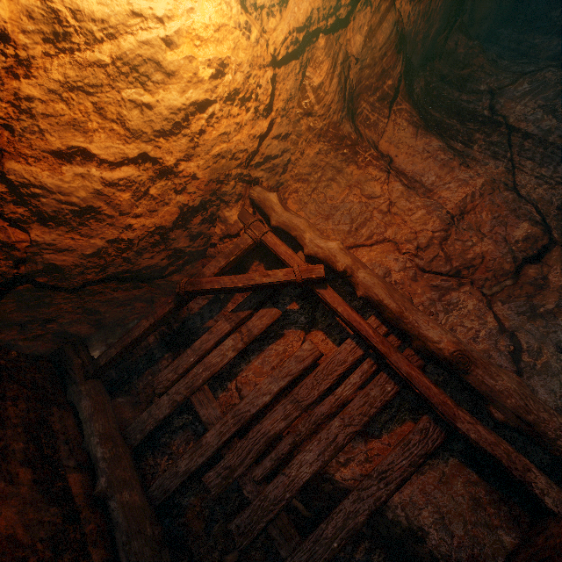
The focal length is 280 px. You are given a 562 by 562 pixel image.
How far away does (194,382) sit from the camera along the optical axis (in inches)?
134

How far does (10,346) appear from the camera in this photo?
3.32 m

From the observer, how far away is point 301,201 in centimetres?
462

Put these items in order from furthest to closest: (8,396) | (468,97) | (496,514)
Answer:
1. (468,97)
2. (8,396)
3. (496,514)

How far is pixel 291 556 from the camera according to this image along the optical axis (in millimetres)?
2496

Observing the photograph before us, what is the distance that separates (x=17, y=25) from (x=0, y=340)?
311cm

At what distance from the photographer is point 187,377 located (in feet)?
11.3

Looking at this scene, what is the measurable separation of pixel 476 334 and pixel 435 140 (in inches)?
117

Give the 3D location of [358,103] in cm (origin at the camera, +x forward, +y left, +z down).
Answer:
(428, -118, -271)

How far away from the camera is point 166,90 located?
265 cm

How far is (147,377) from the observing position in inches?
164

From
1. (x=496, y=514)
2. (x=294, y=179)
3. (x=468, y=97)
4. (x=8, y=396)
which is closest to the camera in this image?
(x=496, y=514)

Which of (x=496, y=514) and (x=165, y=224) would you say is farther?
(x=165, y=224)

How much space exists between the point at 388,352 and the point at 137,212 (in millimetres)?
3162

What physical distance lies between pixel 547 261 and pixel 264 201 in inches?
151

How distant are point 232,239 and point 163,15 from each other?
95.5 inches

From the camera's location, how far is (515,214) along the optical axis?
151 inches

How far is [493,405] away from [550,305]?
6.94 ft

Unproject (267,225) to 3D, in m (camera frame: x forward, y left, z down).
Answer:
(4.29, 0.21, -0.85)

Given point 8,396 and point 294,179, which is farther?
point 294,179

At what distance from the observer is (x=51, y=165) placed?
2.49 metres

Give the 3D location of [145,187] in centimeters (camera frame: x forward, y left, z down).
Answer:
(314, 152, -105)

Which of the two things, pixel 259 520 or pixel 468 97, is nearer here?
pixel 259 520
